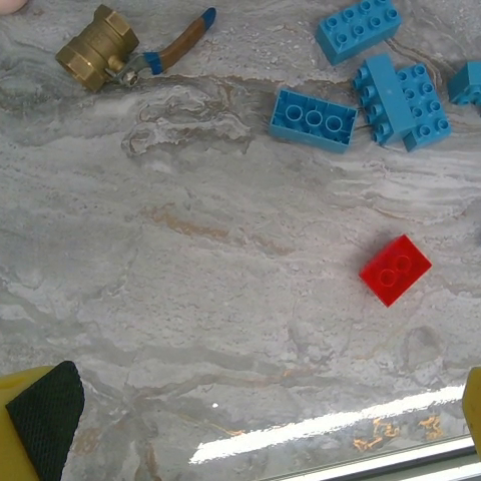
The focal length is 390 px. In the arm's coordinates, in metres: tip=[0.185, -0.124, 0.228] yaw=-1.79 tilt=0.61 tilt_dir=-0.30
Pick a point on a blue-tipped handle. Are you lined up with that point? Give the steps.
Blue-tipped handle: pixel (180, 47)
Spot straight below the gripper: (253, 329)
Gap right in the image ≈ -0.060 m
Gap up in the image ≈ 0.224 m
Image right, in the arm's axes = (cos(yaw), sin(yaw)) = (cos(-1.79), sin(-1.79)) = (-0.217, -0.976)
Image up, in the arm's axes = (-sin(yaw), cos(yaw)) = (0.976, -0.217)
Move = gap right × image right + gap up × image up = -0.060 × (-0.217, -0.976) + 0.224 × (0.976, -0.217) = (0.232, 0.010) m
New position = tip + move = (0.185, -0.124) + (0.232, 0.010) = (0.417, -0.114) m
Distance to move = √(0.232² + 0.010²) = 0.232 m
Lined up (within 0.02 m)? 0.232 ≥ 0.02, so no
